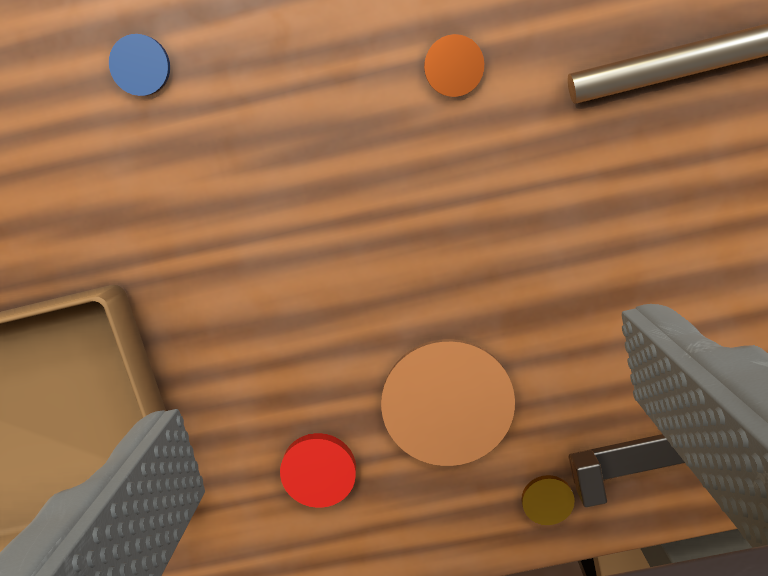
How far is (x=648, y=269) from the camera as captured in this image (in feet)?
1.56

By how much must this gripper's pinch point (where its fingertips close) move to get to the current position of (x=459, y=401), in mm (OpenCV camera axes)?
(46, 47, 313)

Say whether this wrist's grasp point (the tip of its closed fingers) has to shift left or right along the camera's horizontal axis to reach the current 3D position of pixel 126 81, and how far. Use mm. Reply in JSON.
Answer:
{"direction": "left", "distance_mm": 162}

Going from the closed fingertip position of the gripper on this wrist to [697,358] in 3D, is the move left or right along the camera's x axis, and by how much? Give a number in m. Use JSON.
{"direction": "right", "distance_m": 0.053}

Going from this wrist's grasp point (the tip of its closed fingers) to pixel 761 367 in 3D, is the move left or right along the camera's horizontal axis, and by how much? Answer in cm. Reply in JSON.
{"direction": "right", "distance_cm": 6.1}

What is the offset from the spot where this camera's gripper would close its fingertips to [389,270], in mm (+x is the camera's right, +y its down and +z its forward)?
(-2, -40, 297)

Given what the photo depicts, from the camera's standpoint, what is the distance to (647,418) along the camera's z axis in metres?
0.50

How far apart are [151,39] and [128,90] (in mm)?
34

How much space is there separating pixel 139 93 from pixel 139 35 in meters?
0.03

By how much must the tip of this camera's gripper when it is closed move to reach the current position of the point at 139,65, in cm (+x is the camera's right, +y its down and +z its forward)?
(-15.4, -16.4, 26.4)

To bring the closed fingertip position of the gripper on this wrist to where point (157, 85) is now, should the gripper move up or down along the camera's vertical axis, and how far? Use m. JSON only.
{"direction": "up", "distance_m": 0.153}

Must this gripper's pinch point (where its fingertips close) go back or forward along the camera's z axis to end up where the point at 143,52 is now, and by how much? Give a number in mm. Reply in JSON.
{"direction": "forward", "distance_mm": 262}

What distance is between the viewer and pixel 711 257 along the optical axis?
47.4 centimetres

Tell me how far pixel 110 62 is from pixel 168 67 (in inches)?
1.38

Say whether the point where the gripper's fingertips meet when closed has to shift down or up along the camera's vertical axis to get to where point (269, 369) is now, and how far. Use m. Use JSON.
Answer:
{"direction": "down", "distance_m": 0.026}

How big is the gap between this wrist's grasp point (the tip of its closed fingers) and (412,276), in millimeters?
300

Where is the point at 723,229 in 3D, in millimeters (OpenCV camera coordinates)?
(216, -37, 469)

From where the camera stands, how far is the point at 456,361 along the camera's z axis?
1.605ft

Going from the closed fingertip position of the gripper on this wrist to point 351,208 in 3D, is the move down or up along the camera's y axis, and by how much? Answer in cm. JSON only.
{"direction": "up", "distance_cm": 8.0}

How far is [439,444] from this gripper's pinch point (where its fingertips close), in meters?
0.33
